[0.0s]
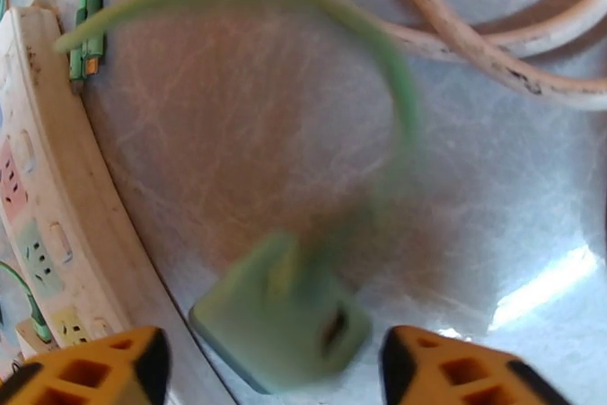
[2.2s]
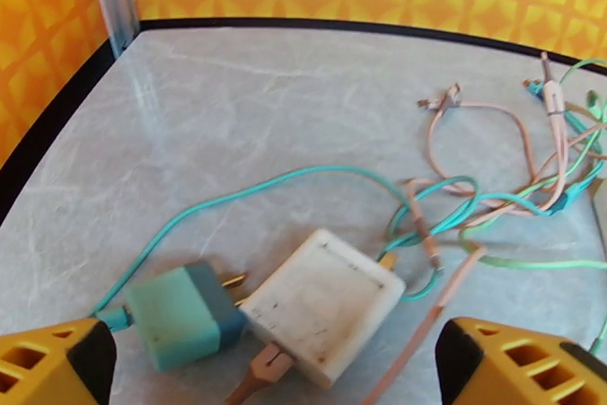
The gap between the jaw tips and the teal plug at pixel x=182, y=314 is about 7.4 cm.
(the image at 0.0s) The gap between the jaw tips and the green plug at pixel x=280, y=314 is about 1.0 cm.
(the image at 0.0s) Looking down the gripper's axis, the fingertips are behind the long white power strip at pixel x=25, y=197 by 6.1 cm.
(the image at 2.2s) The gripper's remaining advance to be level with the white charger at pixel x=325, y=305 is 4.7 cm.
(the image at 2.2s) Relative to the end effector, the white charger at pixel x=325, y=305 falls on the right.
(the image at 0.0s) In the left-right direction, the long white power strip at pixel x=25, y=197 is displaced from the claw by 11.3 cm left.
